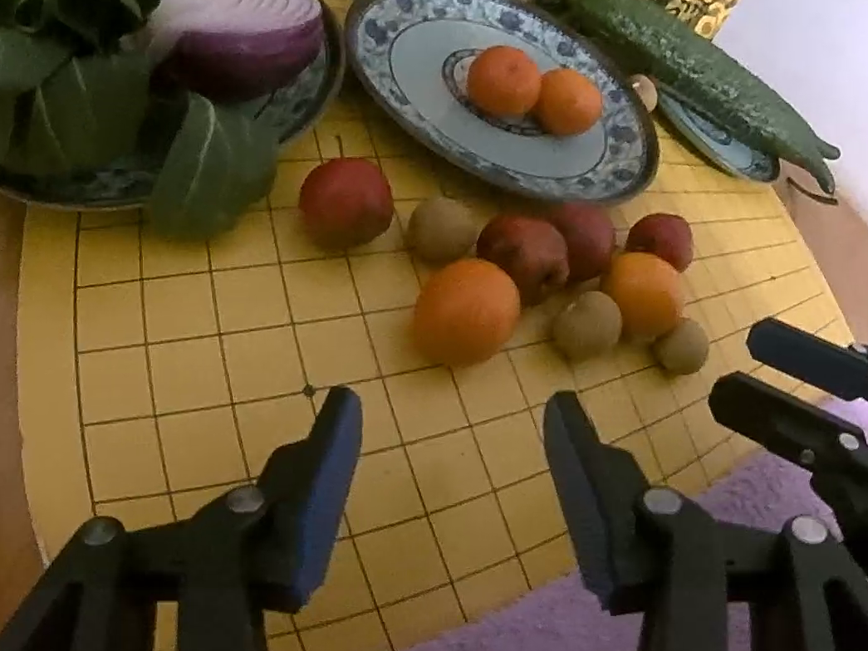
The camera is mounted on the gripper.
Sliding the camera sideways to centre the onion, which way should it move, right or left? Left
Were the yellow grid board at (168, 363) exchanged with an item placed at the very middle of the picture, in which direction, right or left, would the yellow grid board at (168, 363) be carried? Right
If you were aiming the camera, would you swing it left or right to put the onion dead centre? Left
